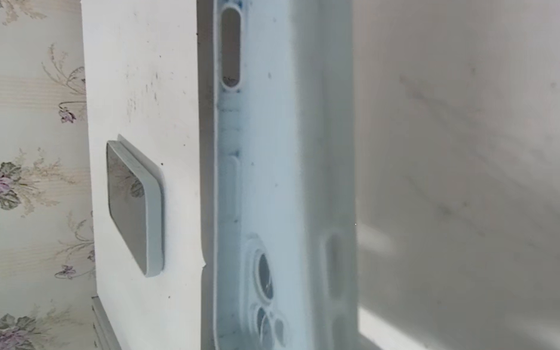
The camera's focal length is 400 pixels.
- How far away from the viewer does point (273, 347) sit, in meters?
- 0.127 m.
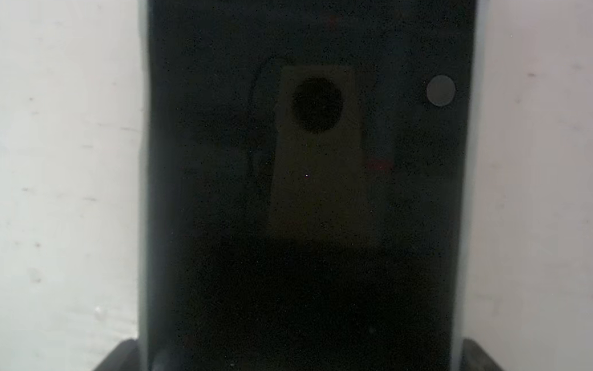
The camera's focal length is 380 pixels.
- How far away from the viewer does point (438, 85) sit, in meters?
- 0.082 m.
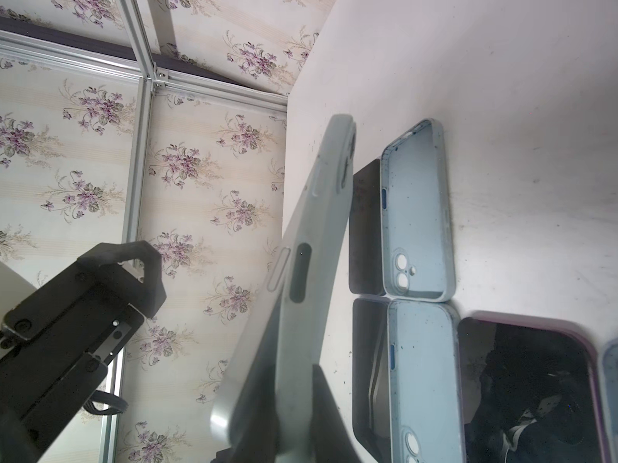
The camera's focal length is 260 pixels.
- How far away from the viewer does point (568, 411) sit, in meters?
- 0.140 m.
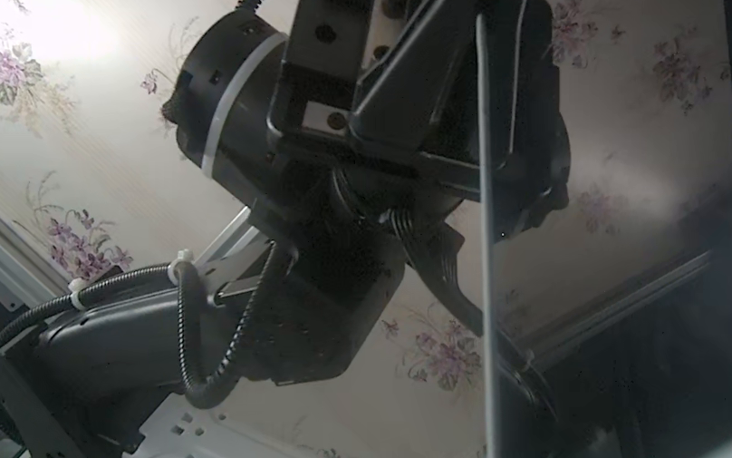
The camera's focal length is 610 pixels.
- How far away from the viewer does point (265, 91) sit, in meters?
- 0.267 m.
